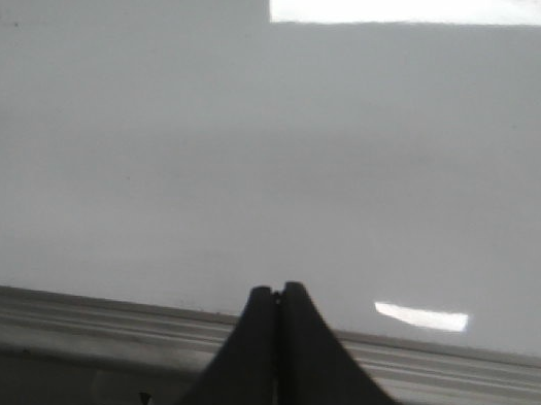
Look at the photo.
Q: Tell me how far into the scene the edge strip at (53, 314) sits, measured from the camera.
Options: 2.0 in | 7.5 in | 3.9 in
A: 7.5 in
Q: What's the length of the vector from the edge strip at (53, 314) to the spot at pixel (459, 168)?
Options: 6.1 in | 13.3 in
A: 6.1 in
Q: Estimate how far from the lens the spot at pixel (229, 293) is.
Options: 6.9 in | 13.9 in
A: 6.9 in
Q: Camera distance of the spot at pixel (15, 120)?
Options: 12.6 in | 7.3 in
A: 7.3 in
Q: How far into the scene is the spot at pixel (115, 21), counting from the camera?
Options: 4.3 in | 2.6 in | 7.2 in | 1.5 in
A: 7.2 in
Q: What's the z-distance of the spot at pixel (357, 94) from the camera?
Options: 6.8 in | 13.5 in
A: 6.8 in
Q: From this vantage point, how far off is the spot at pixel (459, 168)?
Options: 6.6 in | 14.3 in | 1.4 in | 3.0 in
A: 6.6 in
